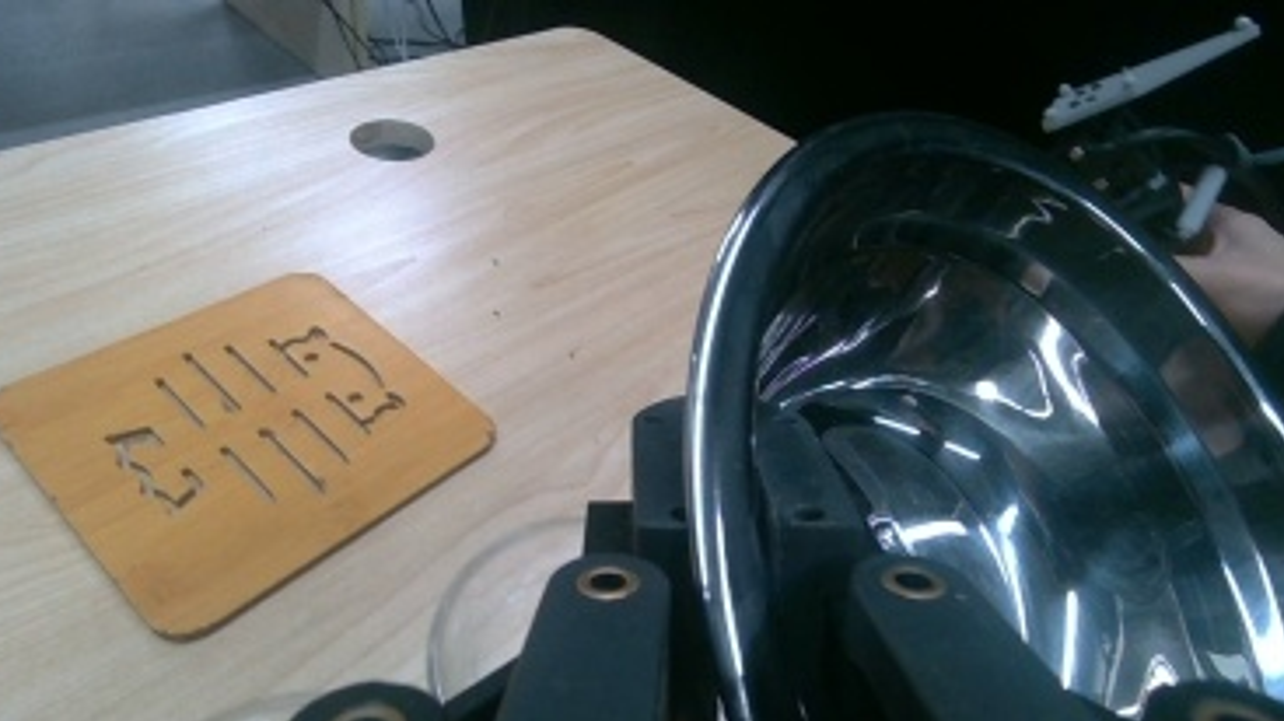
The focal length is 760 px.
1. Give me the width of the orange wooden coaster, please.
14.0 cm
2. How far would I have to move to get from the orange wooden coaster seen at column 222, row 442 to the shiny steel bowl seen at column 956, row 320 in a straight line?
26.0 cm
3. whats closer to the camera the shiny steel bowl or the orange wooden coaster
The shiny steel bowl
